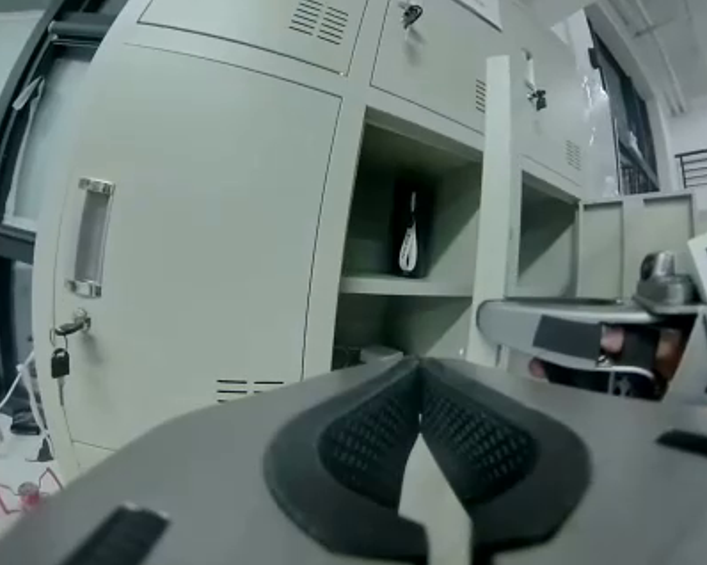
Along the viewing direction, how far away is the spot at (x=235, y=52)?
Around 22.5 cm.
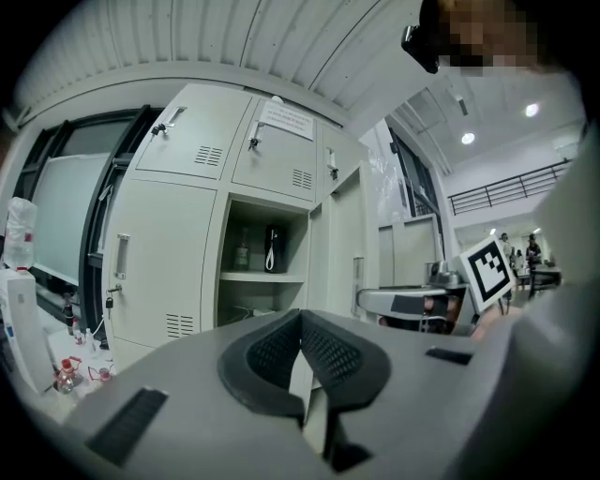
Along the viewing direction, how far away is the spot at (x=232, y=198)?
Around 36.0 cm.
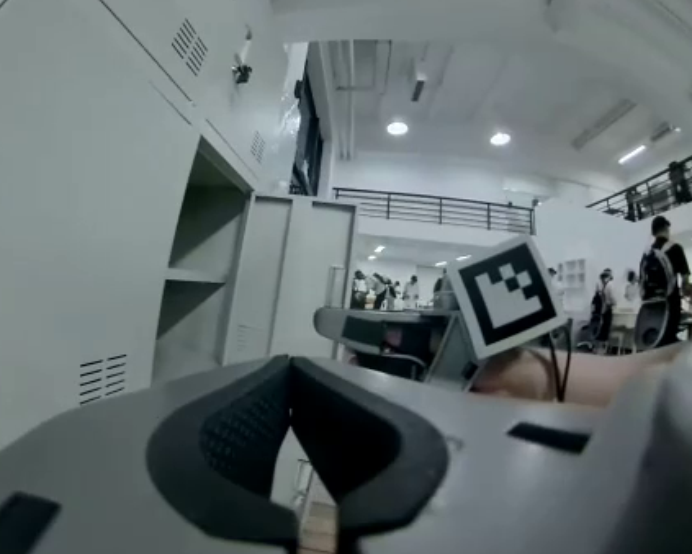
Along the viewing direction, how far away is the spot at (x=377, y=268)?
Around 664.3 cm.
